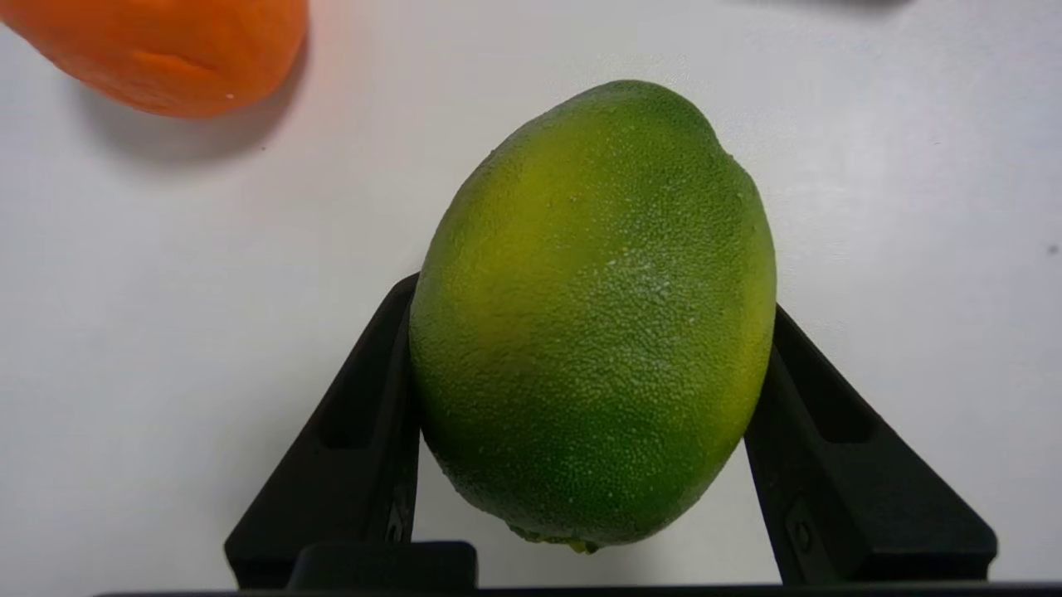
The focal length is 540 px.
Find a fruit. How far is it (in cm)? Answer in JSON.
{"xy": [591, 312], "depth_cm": 8.0}
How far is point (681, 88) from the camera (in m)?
0.161
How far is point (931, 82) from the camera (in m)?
0.151
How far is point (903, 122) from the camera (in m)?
0.152
